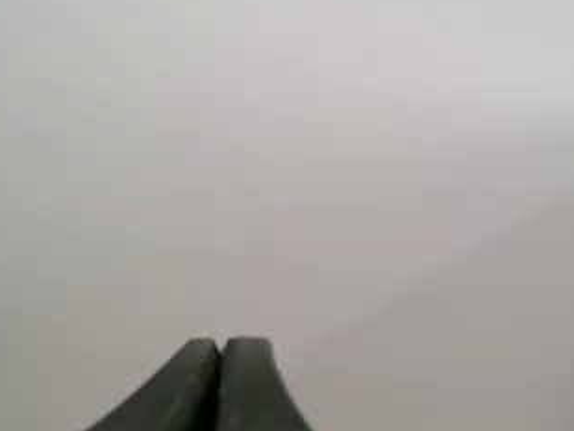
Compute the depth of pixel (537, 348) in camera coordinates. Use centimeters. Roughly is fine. Somewhere near 53 cm.
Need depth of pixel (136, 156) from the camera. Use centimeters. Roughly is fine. Roughly 46 cm from the viewpoint.
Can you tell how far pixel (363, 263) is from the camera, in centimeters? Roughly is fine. Close to 50 cm.
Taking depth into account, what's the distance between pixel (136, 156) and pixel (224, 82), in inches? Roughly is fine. About 3 in, straight-line.
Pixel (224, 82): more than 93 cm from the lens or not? no
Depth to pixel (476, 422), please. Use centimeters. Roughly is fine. Close to 53 cm.
